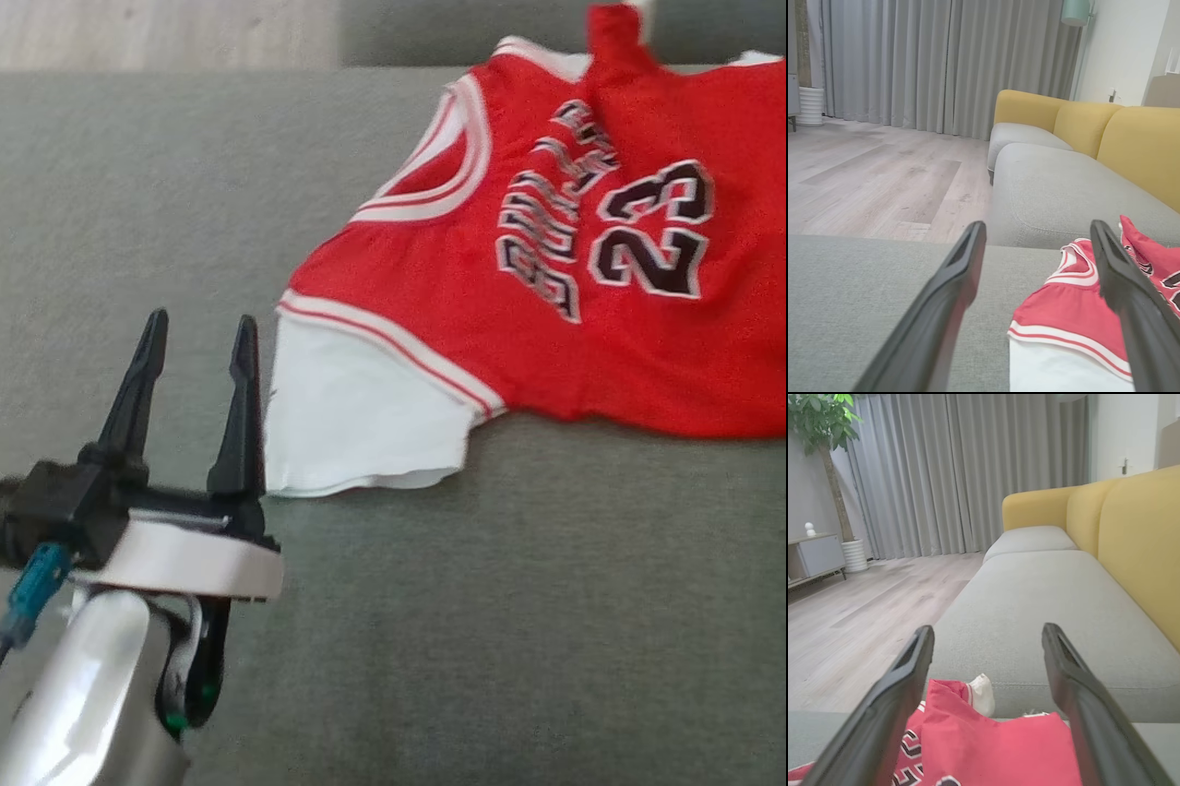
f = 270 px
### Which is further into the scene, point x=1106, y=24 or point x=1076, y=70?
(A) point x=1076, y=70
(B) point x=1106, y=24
A

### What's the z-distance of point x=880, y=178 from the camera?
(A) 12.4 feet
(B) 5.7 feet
B

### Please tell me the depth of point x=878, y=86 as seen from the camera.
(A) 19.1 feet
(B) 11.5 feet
B

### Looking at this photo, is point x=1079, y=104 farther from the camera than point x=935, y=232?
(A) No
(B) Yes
B

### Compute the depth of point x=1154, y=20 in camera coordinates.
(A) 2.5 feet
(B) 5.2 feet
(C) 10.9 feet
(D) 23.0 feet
B

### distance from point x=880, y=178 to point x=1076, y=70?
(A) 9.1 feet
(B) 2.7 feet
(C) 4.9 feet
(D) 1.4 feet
A

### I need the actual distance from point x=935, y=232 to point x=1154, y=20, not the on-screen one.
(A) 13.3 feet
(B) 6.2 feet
B

